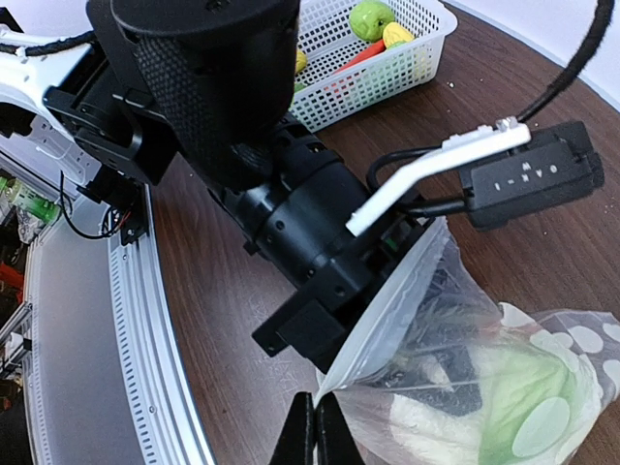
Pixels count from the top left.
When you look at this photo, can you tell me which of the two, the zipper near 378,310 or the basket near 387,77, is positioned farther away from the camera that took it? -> The basket is the more distant one.
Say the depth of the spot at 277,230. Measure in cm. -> Roughly 13.5 centimetres.
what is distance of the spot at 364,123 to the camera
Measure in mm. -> About 447 millimetres from the camera.
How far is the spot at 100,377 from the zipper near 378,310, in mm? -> roughly 554 millimetres
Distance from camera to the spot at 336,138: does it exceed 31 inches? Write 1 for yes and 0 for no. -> 0
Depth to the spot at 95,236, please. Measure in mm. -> Depth: 586 millimetres.
